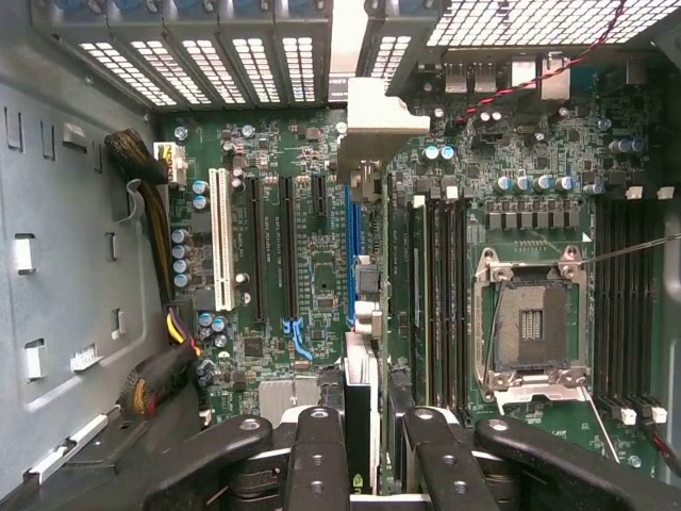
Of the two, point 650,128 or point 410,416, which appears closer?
point 410,416

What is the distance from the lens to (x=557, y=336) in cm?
27.5

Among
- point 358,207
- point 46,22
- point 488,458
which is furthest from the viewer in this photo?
point 358,207

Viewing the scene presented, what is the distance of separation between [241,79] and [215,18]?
0.184ft

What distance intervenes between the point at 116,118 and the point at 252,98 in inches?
2.87

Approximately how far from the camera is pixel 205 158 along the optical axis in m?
0.261

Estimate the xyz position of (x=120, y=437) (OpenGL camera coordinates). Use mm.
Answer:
(-94, -75, -178)

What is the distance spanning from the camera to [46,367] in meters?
0.153

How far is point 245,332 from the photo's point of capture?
0.883 feet

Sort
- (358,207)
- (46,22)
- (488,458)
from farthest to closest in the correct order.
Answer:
1. (358,207)
2. (46,22)
3. (488,458)

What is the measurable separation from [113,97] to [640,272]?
1.099 feet

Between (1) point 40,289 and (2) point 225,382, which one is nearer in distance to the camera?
(1) point 40,289

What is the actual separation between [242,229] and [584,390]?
243 mm

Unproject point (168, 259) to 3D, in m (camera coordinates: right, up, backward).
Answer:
(-0.105, 0.001, -0.257)

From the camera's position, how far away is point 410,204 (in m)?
0.268

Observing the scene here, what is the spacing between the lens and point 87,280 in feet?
0.607

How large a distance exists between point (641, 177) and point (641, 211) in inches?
0.88

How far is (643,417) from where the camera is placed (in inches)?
10.48

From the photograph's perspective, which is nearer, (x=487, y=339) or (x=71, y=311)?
(x=71, y=311)

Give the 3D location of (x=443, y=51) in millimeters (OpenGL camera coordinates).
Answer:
(58, 117, -232)

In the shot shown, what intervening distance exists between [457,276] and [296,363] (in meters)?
0.118

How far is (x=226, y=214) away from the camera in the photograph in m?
0.253

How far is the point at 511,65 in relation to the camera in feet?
0.787
